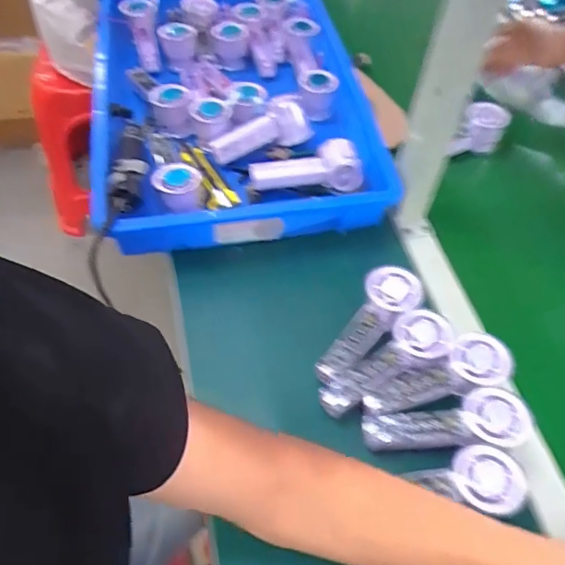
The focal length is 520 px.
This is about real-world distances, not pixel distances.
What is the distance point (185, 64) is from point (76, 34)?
0.509m

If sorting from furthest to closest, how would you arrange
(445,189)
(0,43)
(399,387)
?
(0,43)
(445,189)
(399,387)

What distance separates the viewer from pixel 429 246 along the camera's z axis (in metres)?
0.702

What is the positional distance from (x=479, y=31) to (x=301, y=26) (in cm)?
48.9

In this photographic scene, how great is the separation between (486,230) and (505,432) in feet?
1.701

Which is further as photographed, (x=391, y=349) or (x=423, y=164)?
(x=423, y=164)

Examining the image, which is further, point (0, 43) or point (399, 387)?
point (0, 43)

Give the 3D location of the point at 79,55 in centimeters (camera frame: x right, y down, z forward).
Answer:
(-50.8, -56.8, 129.7)

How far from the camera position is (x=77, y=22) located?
1.212 m

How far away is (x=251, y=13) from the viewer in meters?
0.982

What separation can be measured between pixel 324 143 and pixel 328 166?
0.172ft

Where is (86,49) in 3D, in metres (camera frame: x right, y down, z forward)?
(-0.475, -0.565, 1.252)

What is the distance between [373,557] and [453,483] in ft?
0.373

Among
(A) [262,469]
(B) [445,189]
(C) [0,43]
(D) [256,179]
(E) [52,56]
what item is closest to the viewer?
(A) [262,469]

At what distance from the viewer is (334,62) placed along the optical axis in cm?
88.9

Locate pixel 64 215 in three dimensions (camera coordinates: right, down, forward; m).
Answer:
(-0.784, -0.242, 1.874)

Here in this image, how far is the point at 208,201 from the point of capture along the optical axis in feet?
2.297

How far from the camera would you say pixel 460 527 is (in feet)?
1.243

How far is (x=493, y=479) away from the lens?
1.489ft

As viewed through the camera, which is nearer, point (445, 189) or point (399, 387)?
point (399, 387)

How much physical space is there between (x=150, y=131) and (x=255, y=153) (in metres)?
0.173

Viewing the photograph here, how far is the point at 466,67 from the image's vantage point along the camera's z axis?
0.538 meters

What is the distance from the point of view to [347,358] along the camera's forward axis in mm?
549
